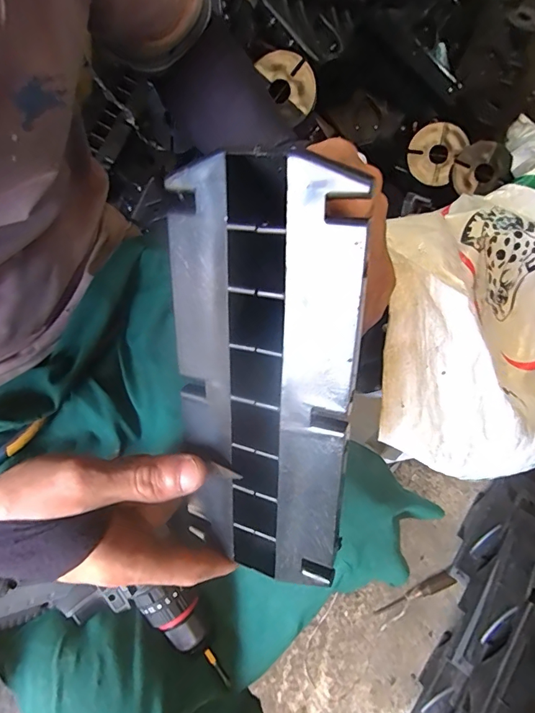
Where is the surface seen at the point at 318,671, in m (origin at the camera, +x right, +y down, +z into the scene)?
(0.086, 0.527, 0.699)

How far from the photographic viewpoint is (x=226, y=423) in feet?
0.689

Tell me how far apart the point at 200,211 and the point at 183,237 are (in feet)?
0.048

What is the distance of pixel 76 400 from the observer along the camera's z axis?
1.359 ft

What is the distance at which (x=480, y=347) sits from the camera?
30.8cm

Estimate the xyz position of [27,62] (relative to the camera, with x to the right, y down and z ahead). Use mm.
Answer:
(-135, -166, 235)

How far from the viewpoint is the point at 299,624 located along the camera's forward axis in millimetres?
342

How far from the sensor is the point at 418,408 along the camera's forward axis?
30.3cm

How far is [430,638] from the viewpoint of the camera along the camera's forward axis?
2.352ft

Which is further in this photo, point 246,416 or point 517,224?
point 517,224

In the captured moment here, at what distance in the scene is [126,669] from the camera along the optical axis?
30.9cm

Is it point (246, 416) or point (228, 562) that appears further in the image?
point (228, 562)

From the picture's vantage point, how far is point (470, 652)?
1.922ft

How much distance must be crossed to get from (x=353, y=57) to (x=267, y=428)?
0.842 metres

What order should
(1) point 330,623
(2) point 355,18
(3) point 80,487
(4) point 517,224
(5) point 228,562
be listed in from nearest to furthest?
1. (3) point 80,487
2. (5) point 228,562
3. (4) point 517,224
4. (1) point 330,623
5. (2) point 355,18

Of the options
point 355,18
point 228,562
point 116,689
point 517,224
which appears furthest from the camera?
point 355,18

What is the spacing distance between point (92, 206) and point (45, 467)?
322 millimetres

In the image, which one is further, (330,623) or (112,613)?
(330,623)

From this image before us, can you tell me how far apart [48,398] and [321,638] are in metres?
0.621

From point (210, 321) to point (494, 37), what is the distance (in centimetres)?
117.4

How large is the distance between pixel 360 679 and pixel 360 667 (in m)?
0.018

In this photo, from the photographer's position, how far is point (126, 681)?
0.304 m

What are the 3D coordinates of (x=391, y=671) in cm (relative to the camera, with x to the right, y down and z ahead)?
(20.7, 52.6, 69.8)
